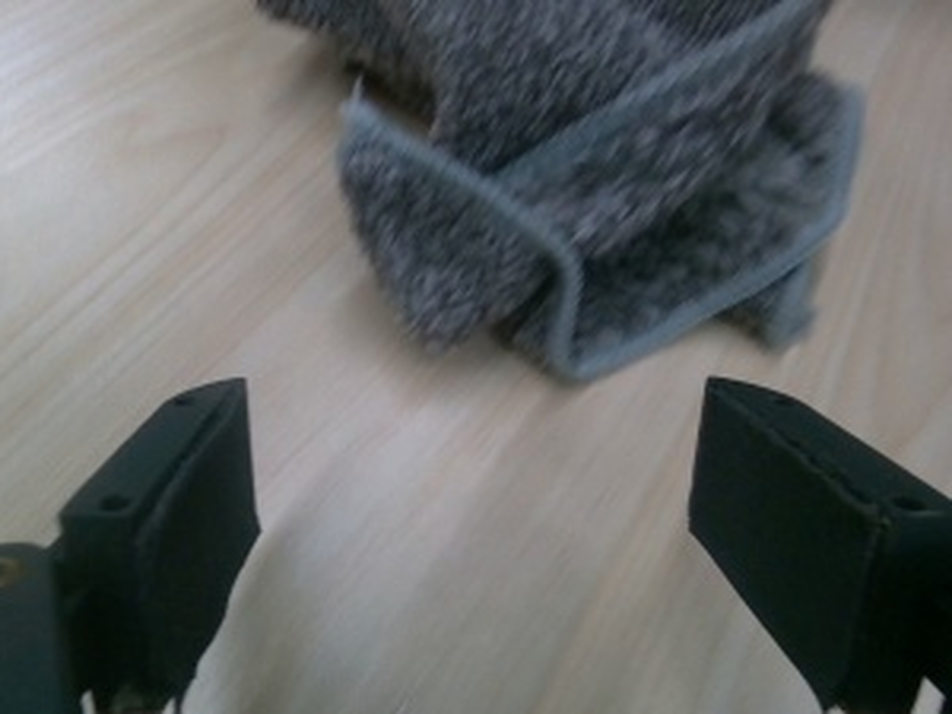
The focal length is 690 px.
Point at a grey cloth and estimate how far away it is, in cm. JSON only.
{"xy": [610, 207], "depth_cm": 12.8}
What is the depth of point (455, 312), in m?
0.13
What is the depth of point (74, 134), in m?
0.17
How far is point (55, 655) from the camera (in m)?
0.05
